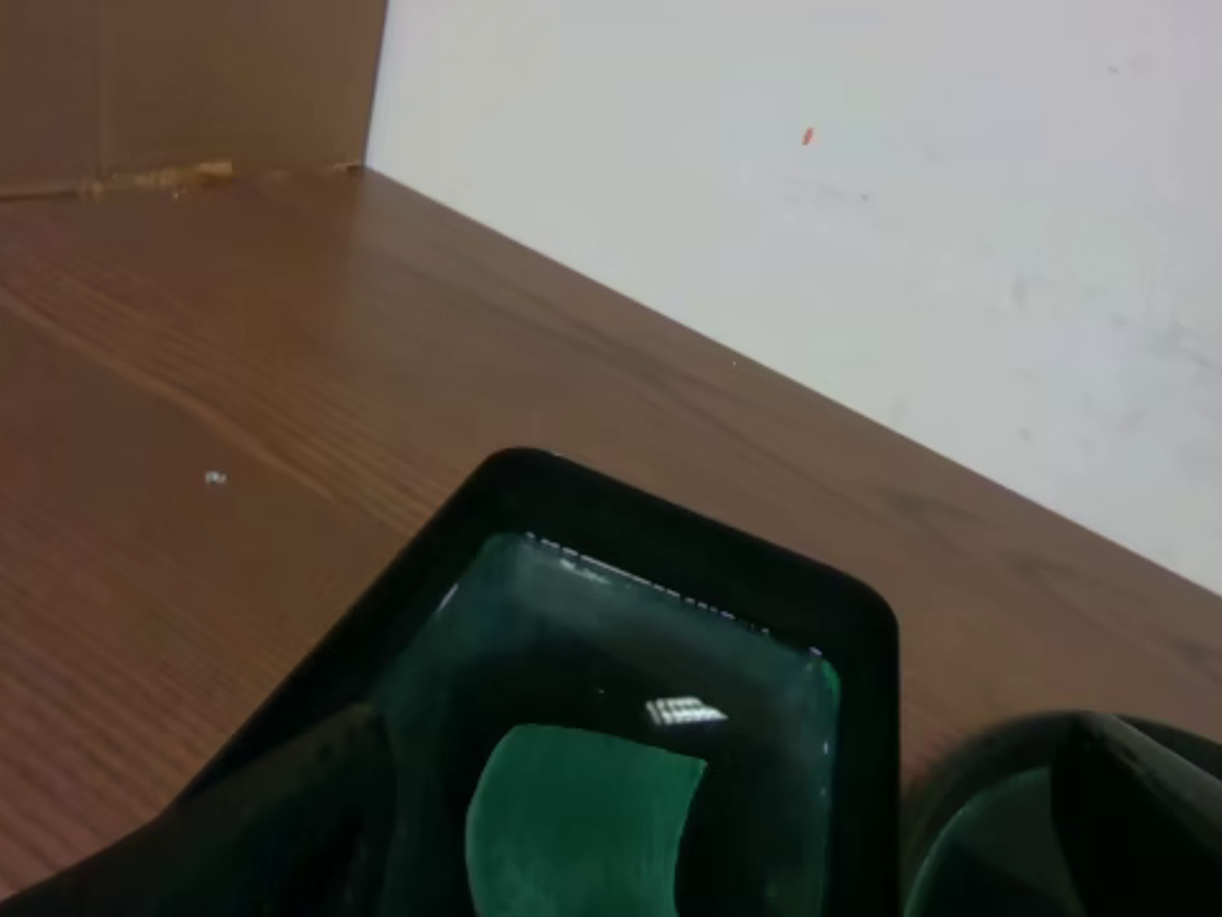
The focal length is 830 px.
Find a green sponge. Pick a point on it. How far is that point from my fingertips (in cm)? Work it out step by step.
Where the fingertips would meet: at (716, 753), depth ≈ 9.5 cm
Green sponge: at (576, 818), depth ≈ 24.5 cm
Ahead = object depth - fingertip depth = 24.5 - 9.5 = 15.0 cm
Right of the fingertips ≈ -4.3 cm
Down from the fingertips ≈ 7.3 cm
Distance = √(ahead² + right² + down²) = √(15.0² + (-4.3)² + 7.3²) = 17.2 cm
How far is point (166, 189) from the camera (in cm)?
55.5
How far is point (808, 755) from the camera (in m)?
0.332
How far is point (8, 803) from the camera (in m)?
0.224
